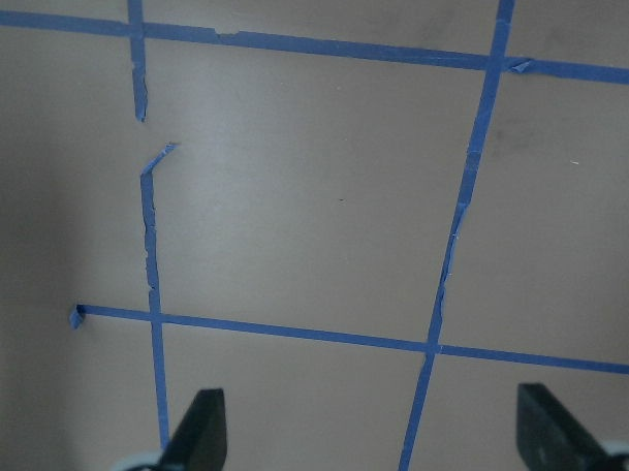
Operator: Along the approach axis, how far is the blue tape grid near (x=138, y=29) ahead of the jaws?
Robot: 7 inches
Operator: How much lateral travel brings the tool tip in line with the blue tape grid near (x=138, y=29)?
Robot: Left: 6 inches
